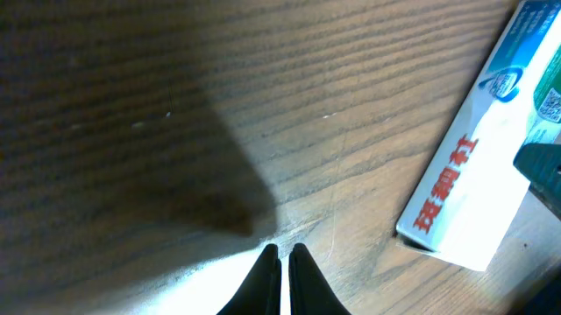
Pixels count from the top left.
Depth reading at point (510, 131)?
13.5 centimeters
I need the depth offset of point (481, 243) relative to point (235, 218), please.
5.1 centimeters
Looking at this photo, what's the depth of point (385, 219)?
13.2 centimeters
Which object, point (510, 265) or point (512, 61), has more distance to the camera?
point (510, 265)
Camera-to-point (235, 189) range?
9.1 centimeters
